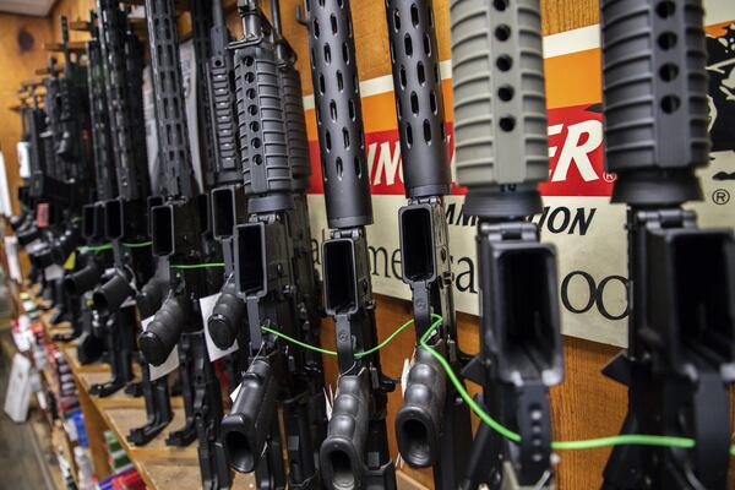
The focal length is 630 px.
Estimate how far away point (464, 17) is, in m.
0.415
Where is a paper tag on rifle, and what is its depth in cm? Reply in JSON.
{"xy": [211, 344], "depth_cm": 79.4}
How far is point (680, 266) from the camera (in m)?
0.389
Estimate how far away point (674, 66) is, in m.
0.387
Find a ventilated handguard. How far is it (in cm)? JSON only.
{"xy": [261, 128], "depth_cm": 64.6}
